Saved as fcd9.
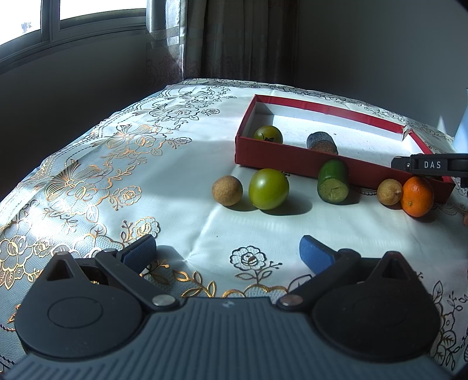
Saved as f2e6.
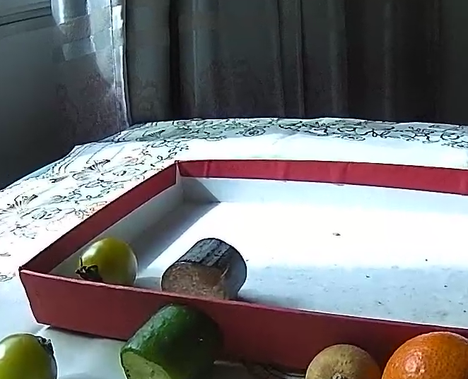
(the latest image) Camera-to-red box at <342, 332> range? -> The camera sees the red box at <342, 332> at a depth of 19.1 centimetres.
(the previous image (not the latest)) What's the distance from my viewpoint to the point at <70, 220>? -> The point at <70, 220> appears at a camera distance of 15.7 centimetres.
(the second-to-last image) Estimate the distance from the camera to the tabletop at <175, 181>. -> In camera coordinates, the tabletop at <175, 181> has a depth of 21.0 centimetres.
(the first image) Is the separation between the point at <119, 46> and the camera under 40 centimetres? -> no
